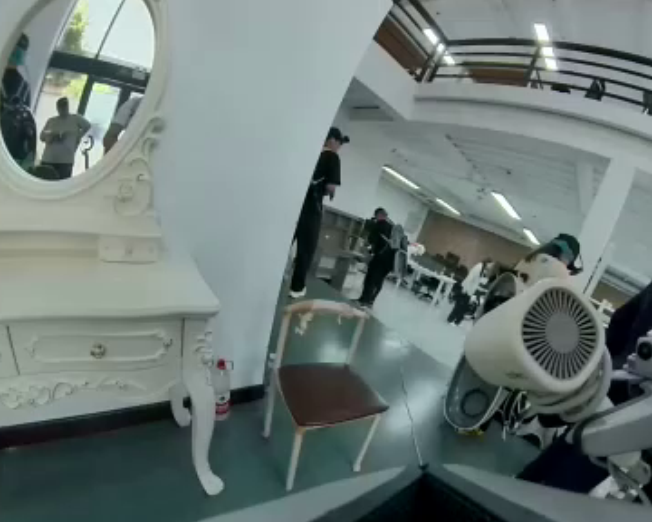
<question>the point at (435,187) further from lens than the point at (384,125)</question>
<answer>Yes</answer>
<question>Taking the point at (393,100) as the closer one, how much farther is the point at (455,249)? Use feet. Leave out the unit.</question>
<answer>6.6</answer>
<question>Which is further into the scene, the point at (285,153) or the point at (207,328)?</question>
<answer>point at (285,153)</answer>
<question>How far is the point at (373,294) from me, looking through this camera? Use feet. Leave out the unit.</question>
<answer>14.1</answer>
